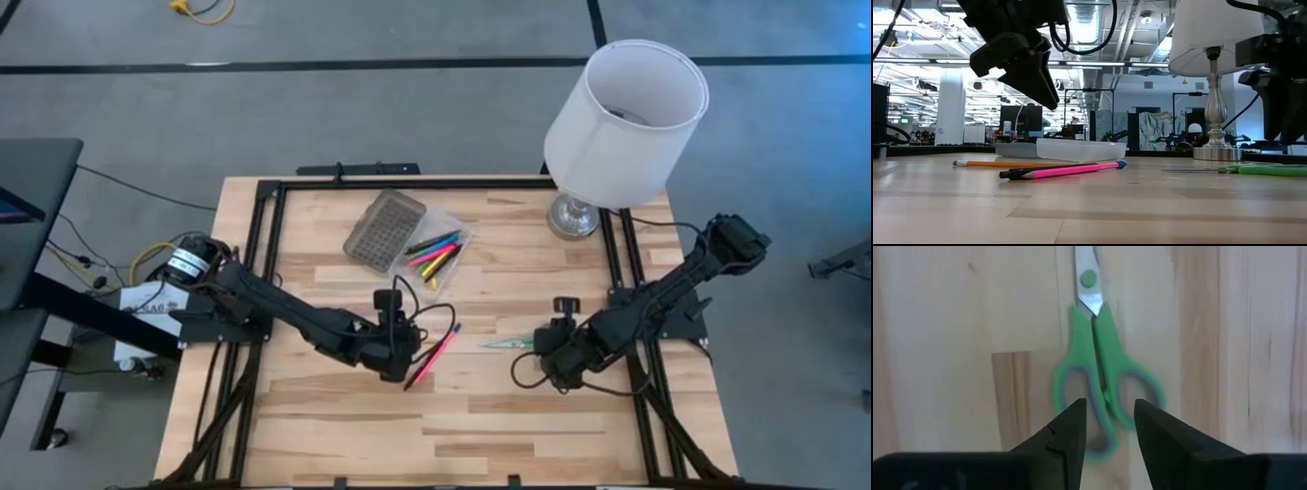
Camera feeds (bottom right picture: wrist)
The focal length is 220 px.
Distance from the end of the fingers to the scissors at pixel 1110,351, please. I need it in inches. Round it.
2

